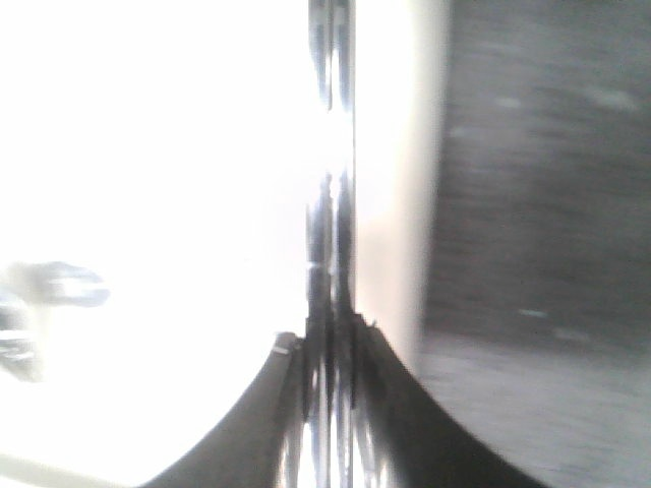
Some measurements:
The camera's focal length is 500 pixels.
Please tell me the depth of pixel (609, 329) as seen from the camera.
Around 14.9 centimetres.
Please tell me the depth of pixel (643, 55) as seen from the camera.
Around 13.0 centimetres.
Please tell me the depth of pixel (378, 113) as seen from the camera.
Around 14.2 centimetres.
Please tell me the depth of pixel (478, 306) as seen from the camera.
Around 15.4 centimetres.
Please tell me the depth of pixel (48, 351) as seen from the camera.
Around 18.9 centimetres.
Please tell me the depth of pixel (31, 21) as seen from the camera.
Around 15.2 centimetres.
